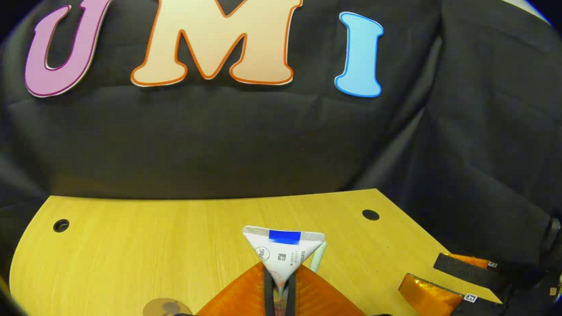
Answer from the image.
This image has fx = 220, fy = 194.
(1) How far is the desk near (121, 258) from me, looking through this camera (mm)? Digits only.
Solution: 296
(2) How far is the spot at (432, 158) from me, looking through this camera (mm)? Digits only.
Solution: 631
(3) How far is the tube near (284, 254) from me, looking through this camera (mm)? Digits only.
Solution: 119
(4) How far is the coaster near (164, 312) from me, looking through this camera (mm)? Digits only.
Solution: 217
(5) How far is the spot at (294, 293) from me, looking through this camera (mm)? Digits only.
Solution: 91
(6) How far is the spot at (394, 144) from me, looking through this camera (mm)? Digits only.
Solution: 701
(7) Where along the depth axis is the spot at (175, 69), counting from the camera (mm)? Digits only.
Solution: 370
(8) I want to know how far the spot at (304, 74) is from the camera. Measure in mm. Digits only.
Solution: 477
